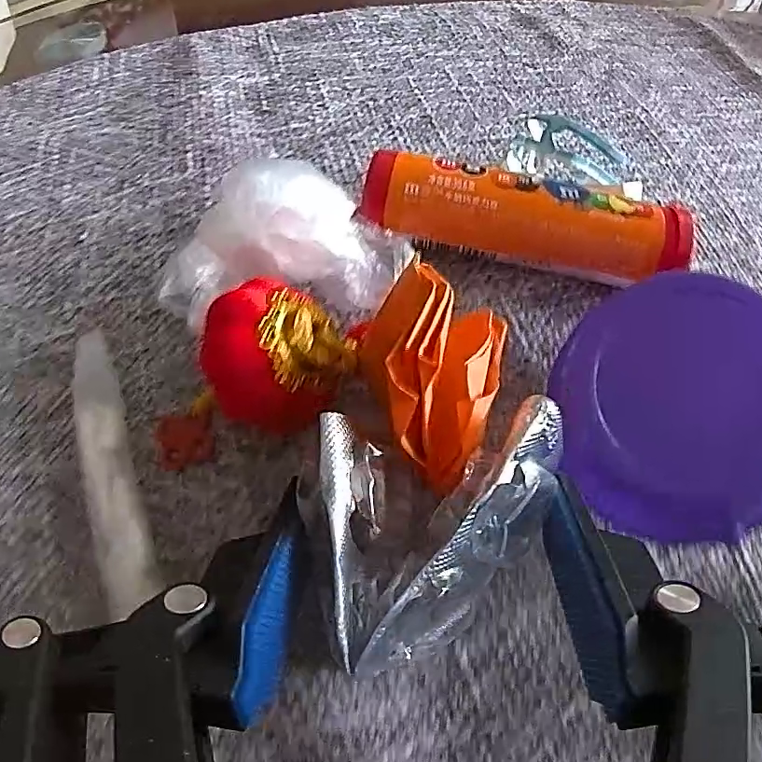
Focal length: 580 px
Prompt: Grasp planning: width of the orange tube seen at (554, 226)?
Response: The orange tube seen at (554, 226): about 0.024 m.

